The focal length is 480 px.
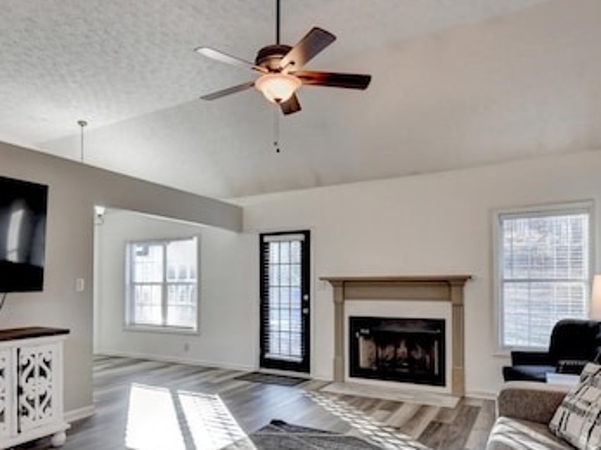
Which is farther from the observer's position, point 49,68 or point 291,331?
point 291,331

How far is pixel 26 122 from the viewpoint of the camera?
5.90m

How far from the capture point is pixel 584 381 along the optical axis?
2.74 meters

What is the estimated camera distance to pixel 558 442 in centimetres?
247

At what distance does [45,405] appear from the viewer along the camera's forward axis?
3393mm

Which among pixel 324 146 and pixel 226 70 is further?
pixel 324 146

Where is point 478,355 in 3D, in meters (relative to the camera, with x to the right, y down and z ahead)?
(1.94, 1.46, 5.46)

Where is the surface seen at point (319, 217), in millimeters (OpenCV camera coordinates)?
(219, -80, 6504)

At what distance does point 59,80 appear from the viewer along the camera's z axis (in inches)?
189

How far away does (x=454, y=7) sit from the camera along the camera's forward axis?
4076mm

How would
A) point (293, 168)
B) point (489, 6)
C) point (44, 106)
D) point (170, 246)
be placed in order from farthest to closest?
1. point (170, 246)
2. point (293, 168)
3. point (44, 106)
4. point (489, 6)

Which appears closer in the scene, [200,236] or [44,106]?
[44,106]

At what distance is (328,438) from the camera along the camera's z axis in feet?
12.6

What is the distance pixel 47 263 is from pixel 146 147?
9.39ft

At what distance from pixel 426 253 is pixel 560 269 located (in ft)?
4.35

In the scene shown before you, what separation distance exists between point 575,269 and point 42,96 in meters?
5.89

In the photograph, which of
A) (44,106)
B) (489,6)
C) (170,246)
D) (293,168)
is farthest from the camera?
(170,246)

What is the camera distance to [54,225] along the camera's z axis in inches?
161

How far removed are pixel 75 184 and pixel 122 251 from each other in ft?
12.7

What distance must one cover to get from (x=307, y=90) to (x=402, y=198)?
176 centimetres

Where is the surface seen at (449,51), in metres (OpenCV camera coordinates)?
(1.29, -1.52, 4.68)

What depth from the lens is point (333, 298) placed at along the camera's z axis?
248 inches

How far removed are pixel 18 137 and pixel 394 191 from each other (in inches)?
202
